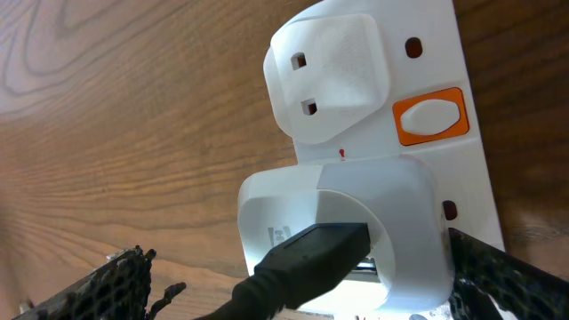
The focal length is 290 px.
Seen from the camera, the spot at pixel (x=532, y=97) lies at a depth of 99mm.
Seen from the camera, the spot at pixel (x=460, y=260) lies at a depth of 80mm.
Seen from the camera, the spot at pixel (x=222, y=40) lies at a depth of 169mm.
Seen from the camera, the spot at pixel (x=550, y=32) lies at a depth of 94mm.
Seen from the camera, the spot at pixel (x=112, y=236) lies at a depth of 282mm.
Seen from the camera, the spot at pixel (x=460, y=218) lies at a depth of 96mm.
